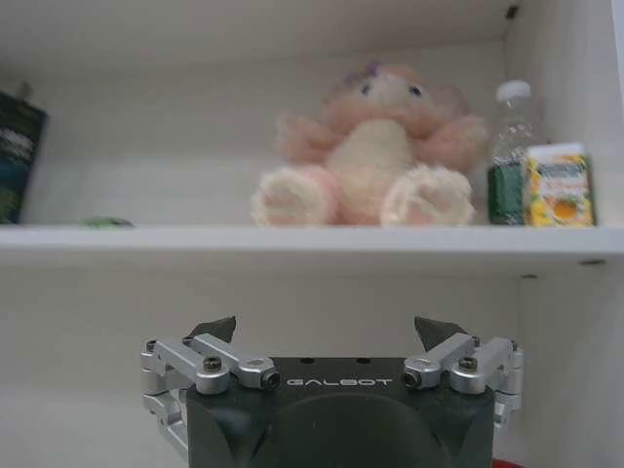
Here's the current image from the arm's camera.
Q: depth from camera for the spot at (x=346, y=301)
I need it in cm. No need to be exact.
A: 51 cm
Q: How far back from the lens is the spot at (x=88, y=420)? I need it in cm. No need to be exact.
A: 55 cm
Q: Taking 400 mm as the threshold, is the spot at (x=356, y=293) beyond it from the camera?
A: yes
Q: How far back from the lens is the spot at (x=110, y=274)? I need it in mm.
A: 589 mm
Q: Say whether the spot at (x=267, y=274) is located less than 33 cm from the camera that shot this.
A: no
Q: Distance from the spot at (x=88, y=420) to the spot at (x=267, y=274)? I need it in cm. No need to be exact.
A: 34 cm
